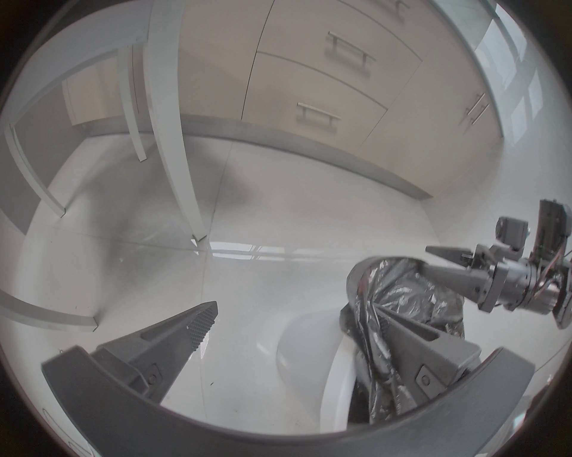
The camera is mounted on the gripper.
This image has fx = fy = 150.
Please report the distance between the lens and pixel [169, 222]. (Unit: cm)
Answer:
About 32.0 centimetres from the camera.
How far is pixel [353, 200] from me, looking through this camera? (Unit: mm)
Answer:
I'd say 592 millimetres.
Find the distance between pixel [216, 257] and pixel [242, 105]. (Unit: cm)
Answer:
The distance is about 45.0 centimetres.
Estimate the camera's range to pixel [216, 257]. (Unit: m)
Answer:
0.323 metres from the camera.
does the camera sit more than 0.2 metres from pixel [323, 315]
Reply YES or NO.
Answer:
YES
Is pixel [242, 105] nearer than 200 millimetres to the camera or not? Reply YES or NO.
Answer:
NO
